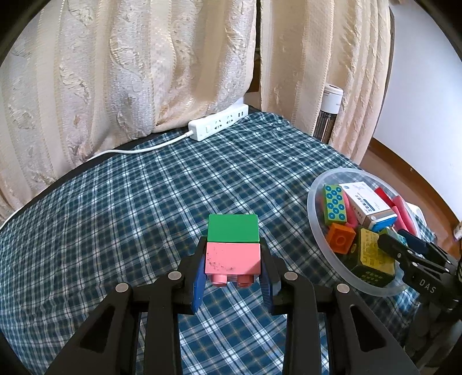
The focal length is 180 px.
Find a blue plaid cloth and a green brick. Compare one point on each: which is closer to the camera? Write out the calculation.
Blue plaid cloth: pixel (126, 220), depth ≈ 23.6 cm
Green brick: pixel (225, 228), depth ≈ 10.7 cm
Compare the depths: 10.7 < 23.6
Closer: green brick
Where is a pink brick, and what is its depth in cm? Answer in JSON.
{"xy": [228, 262], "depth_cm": 9.5}
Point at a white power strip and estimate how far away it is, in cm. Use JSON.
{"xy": [202, 128], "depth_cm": 37.3}
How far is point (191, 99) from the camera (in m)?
0.390
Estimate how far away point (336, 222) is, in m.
0.199
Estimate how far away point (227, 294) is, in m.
0.170
